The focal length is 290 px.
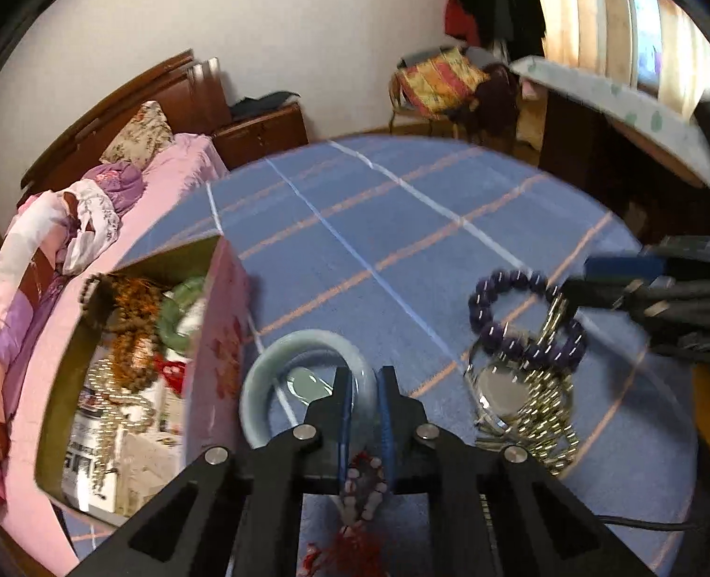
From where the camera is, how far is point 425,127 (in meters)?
1.739

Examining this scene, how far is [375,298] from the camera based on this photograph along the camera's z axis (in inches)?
7.45

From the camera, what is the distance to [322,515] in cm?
10.4

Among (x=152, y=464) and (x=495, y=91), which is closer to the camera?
(x=152, y=464)

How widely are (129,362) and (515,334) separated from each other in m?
0.272

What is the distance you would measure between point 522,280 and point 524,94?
122.7 cm

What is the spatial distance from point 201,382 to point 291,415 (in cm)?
5.2

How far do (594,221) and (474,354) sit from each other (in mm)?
195

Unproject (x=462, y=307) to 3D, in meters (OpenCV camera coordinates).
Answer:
(0.067, 0.012, 0.173)

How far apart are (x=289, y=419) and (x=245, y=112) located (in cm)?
183.9

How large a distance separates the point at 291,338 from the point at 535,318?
0.489 feet

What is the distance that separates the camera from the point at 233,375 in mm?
151

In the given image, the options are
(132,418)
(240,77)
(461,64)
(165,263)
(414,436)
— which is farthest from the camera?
(240,77)

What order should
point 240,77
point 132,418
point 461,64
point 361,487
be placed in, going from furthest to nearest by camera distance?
point 240,77 → point 461,64 → point 132,418 → point 361,487

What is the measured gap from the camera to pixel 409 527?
95mm

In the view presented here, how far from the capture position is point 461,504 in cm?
4.8

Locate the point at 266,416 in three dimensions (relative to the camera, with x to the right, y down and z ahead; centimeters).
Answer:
(-4.9, 6.9, 14.1)

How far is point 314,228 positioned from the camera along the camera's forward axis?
25.1 cm

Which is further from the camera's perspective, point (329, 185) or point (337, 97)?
point (337, 97)

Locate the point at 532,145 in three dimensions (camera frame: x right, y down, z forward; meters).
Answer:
(1.363, -1.131, 1.736)

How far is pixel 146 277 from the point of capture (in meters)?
0.205

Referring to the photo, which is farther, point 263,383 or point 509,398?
point 263,383

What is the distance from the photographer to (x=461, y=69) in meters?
1.059
